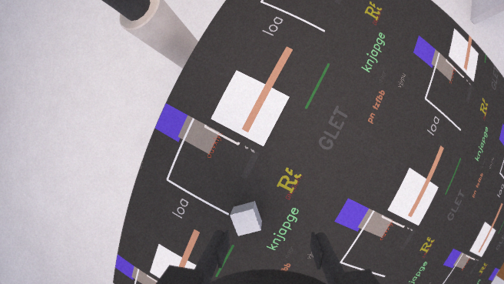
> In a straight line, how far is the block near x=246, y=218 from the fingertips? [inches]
My estimate: 5.9 inches.
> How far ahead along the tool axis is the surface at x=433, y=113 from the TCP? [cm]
Roughly 17.6 centimetres.
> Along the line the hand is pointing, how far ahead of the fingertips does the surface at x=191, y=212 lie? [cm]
The surface at x=191, y=212: 17.4 centimetres.
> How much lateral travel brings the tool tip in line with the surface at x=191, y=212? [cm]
Estimate: 13.1 centimetres left.
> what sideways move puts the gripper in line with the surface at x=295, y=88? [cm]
Looks like 3.7 centimetres right.
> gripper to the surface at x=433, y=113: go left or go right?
My answer: right.
